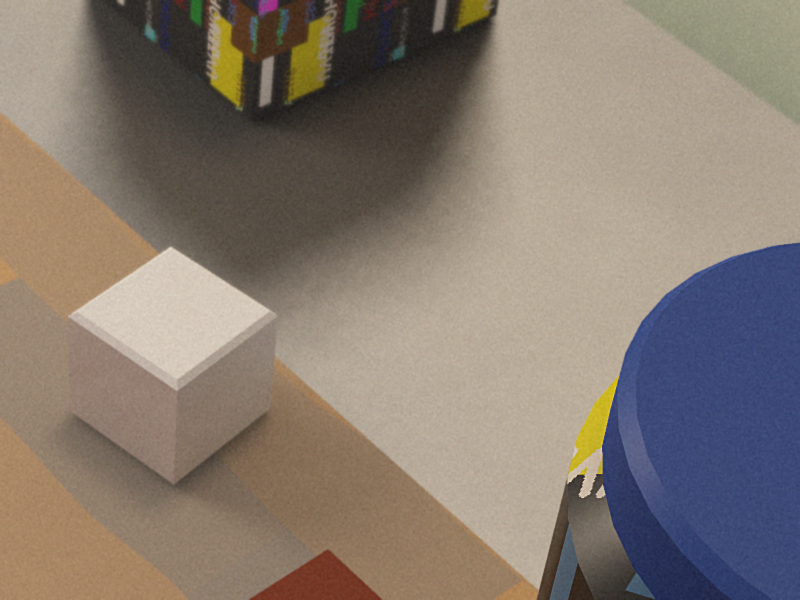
Question: Checking: how far is the block seen at (x=171, y=363) from my camera right now?
Answer: roughly 0.386m

Question: The surface at (x=691, y=460) or the surface at (x=464, y=6): which one is nearer the camera?
Answer: the surface at (x=691, y=460)

Question: How far off is the surface at (x=706, y=19) from whoever took this picture?
Answer: roughly 0.804m

Question: Depth estimate for the surface at (x=372, y=18), please.
Answer: roughly 0.513m

Question: Of the surface at (x=87, y=512) and the surface at (x=643, y=309), which has the smaller depth?
Answer: the surface at (x=87, y=512)

Question: Tell me how far into the scene the surface at (x=115, y=319) sits, measured from the camera.
Answer: roughly 0.394m

